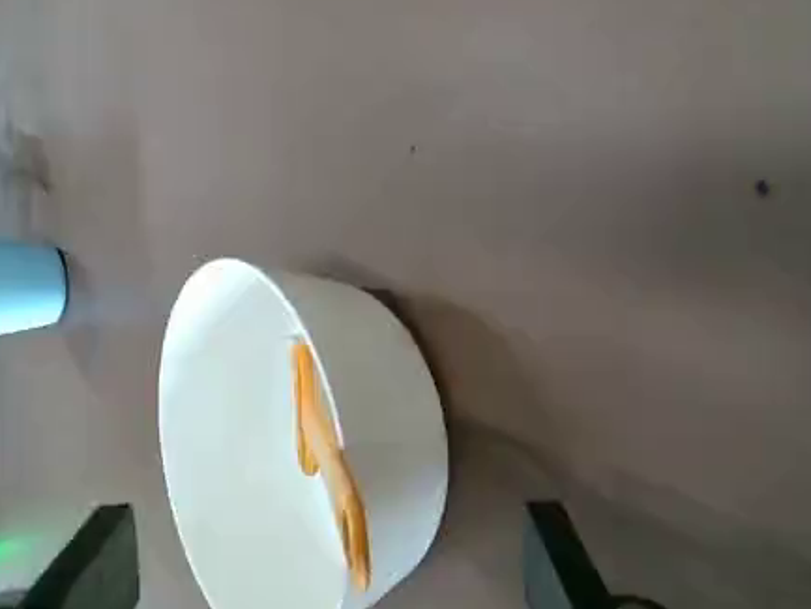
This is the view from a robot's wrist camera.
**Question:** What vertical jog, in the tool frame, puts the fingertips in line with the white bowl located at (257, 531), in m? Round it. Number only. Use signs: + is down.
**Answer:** 0.05

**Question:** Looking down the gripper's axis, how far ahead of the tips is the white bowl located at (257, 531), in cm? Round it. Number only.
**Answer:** 9

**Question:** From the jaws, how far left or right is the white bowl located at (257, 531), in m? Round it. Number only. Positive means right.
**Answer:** -0.03

